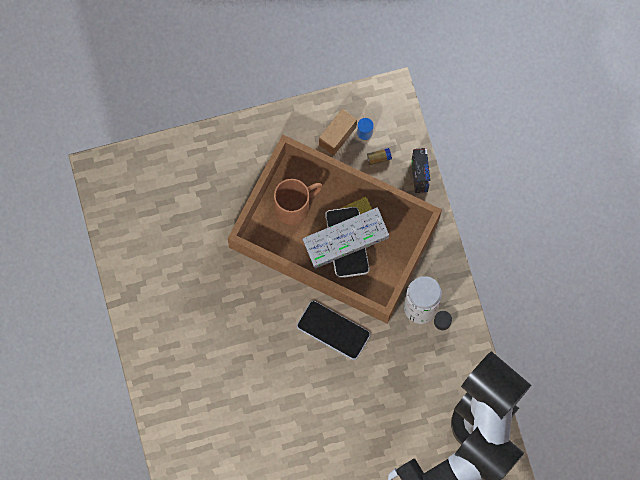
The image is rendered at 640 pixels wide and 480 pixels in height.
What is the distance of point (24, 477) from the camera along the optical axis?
15.427 ft

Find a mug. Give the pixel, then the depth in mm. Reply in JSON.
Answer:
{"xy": [293, 200], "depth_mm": 4086}

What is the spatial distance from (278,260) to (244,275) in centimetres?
10.6

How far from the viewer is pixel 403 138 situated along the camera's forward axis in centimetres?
413.4

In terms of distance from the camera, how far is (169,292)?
4.035 meters

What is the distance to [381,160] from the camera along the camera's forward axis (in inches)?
161.41

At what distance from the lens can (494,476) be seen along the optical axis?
3504 mm

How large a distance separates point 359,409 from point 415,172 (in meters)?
0.521

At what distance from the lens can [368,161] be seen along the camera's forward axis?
410.6 cm

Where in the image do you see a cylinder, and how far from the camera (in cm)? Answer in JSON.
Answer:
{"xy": [365, 128], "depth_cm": 408.6}

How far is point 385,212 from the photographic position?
4084 mm

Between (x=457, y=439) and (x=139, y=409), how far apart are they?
67.1cm

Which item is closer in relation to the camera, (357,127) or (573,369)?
(357,127)

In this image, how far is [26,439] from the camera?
4.728m

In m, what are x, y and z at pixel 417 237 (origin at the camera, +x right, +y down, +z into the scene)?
(0.211, -0.005, 4.069)

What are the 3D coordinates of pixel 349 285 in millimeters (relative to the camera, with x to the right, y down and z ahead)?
(63, 98, 4039)

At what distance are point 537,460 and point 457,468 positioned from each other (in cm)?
123.6

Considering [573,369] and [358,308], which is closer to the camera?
[358,308]
